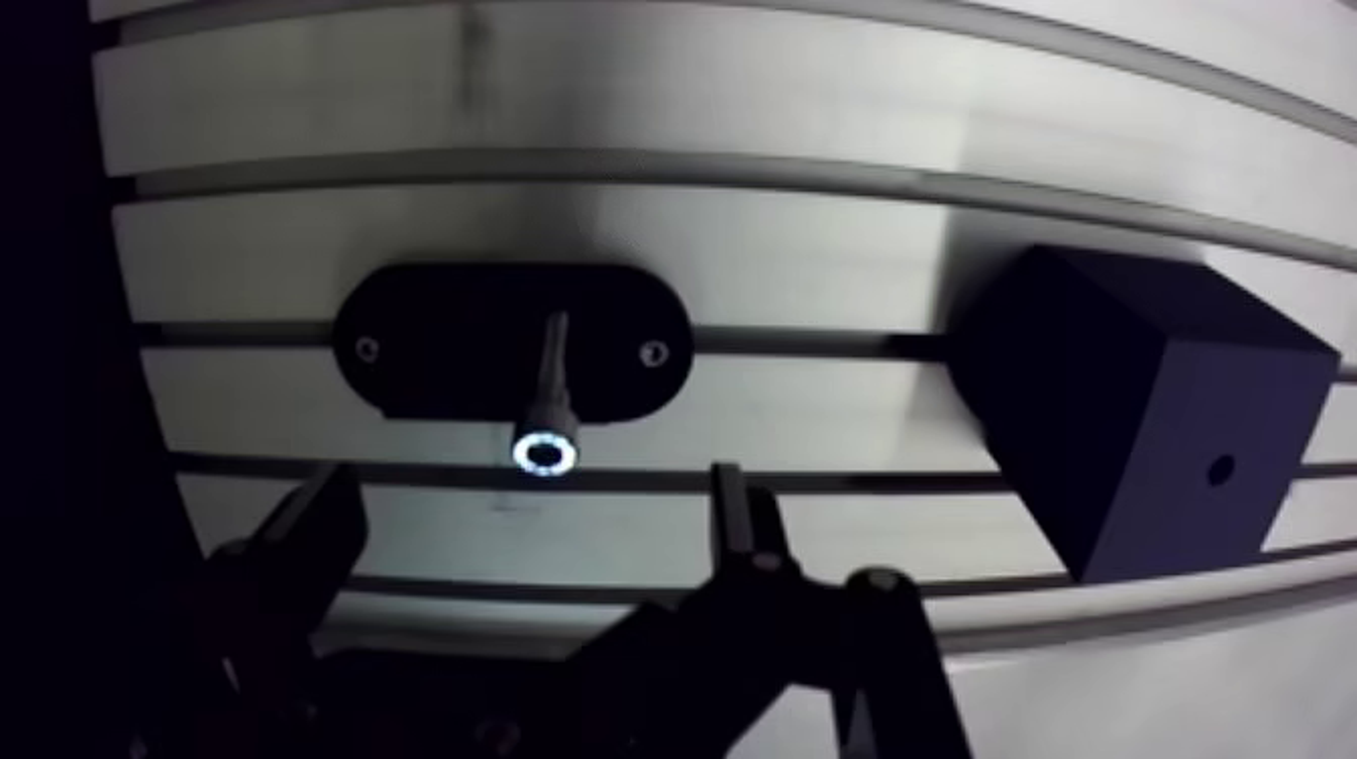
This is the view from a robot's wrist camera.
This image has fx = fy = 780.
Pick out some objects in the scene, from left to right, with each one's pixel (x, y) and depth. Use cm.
- black oval plate: [437, 340]; 20.8 cm
- black box: [1152, 416]; 16.2 cm

